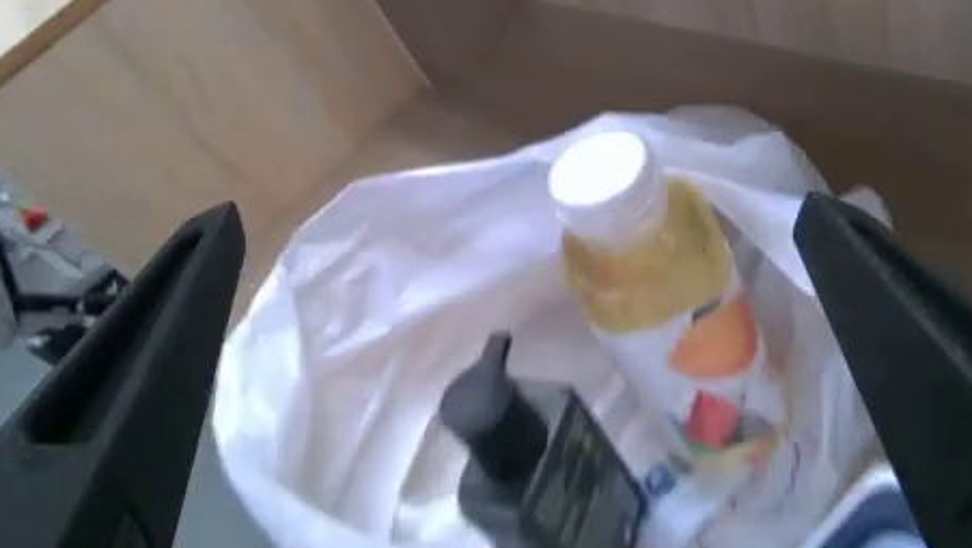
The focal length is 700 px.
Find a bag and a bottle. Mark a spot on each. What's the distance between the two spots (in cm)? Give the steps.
Bag: pixel (421, 264), depth ≈ 41.4 cm
Bottle: pixel (550, 497), depth ≈ 28.7 cm
Difference across the image ≈ 11.1 cm
Depth difference = 41.4 - 28.7 = 12.7 cm
Total distance = √(difference across the image² + depth difference²) = √(11.1² + 12.7²) = 16.9 cm
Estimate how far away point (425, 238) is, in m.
0.410
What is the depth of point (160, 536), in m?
0.084
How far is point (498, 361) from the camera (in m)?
0.283
